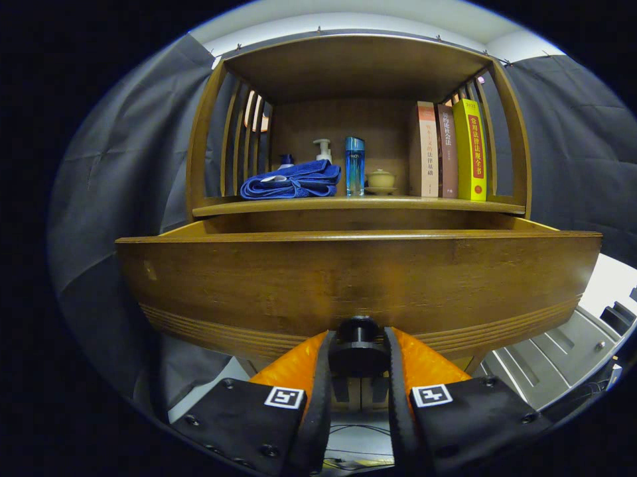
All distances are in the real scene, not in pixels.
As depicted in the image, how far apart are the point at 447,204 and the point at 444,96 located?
20.54 inches

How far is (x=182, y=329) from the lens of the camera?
0.590 ft

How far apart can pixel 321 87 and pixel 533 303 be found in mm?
702

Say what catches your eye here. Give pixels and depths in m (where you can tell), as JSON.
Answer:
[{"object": "tall blue bottle", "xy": [355, 165], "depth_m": 0.539}, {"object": "small lidded cup", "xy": [381, 179], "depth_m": 0.510}, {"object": "countertop", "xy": [358, 207], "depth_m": 0.272}, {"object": "pump bottle", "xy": [323, 150], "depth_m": 0.564}, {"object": "dark round knob", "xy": [358, 341]}, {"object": "drawer", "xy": [358, 285], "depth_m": 0.141}]

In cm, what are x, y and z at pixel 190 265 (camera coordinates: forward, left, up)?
(16.2, 11.1, -2.4)

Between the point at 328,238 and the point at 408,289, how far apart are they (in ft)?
0.223

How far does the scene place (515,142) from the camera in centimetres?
20.6

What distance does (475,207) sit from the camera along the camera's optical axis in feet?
0.787

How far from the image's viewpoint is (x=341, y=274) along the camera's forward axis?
0.462ft

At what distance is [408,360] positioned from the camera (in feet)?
0.298

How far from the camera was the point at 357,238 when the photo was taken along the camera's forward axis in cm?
13.4

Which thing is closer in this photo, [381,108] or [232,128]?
[232,128]

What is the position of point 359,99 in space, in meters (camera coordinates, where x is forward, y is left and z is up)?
(0.539, -0.101, 0.502)

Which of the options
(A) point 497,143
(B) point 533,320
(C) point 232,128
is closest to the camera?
(B) point 533,320

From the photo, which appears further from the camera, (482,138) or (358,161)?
(358,161)

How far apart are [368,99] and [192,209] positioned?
1.979 ft

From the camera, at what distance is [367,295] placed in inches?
5.55

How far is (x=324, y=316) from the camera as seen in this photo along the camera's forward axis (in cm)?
15.0
